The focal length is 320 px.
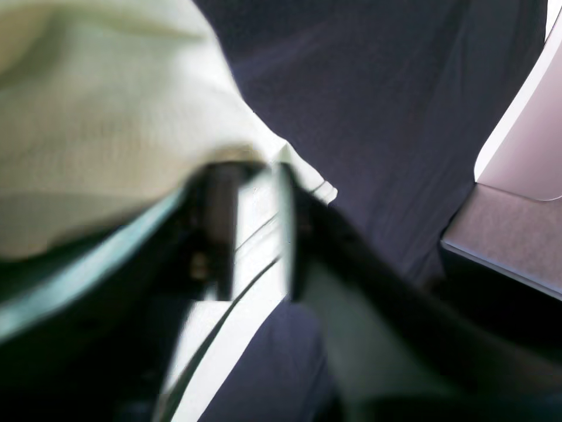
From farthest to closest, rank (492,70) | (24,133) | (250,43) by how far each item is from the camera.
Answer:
(492,70)
(250,43)
(24,133)

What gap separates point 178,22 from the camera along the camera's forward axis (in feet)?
0.36

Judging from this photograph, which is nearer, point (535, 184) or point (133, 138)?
point (133, 138)

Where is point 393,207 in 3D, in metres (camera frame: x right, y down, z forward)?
(0.113, -0.003, 0.340)

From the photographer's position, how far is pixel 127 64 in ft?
0.34

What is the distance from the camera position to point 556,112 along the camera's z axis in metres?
0.50

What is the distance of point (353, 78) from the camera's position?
21.3 cm

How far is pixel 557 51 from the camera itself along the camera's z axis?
531 millimetres

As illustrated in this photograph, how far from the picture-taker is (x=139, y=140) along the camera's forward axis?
114 millimetres

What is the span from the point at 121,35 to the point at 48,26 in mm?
20

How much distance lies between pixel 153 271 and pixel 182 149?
70 millimetres

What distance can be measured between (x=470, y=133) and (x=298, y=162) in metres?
0.30

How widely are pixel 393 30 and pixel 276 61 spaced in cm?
10.7

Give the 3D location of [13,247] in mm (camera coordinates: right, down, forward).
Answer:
(-91, 12, 101)

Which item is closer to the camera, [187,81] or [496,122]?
[187,81]

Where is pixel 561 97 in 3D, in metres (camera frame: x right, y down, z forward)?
(0.416, -0.169, 0.510)

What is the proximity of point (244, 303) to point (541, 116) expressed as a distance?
21.28 inches

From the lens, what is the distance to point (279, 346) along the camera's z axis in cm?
29.1

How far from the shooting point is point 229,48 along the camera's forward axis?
0.466ft

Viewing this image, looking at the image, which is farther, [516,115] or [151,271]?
[516,115]

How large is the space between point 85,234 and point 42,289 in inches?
0.96

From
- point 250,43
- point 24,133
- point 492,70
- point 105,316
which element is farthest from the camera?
point 492,70

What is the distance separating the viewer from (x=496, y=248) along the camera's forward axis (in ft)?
1.46
